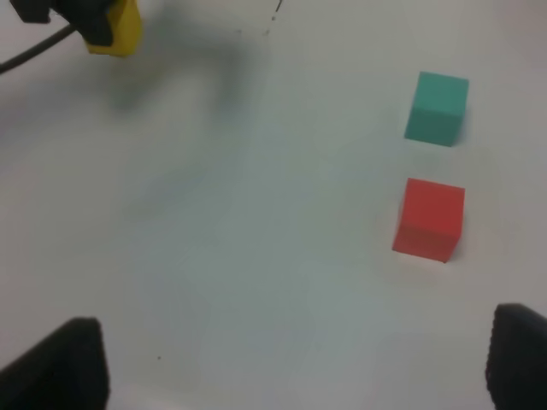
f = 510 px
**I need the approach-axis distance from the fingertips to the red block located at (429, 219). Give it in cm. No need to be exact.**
I'd say 22 cm.

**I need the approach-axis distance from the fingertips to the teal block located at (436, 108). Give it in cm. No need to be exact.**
I'd say 31 cm.

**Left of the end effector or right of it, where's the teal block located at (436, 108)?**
I'm going with right.

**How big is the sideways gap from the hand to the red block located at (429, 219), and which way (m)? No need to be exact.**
Estimate: 0.10 m to the right.

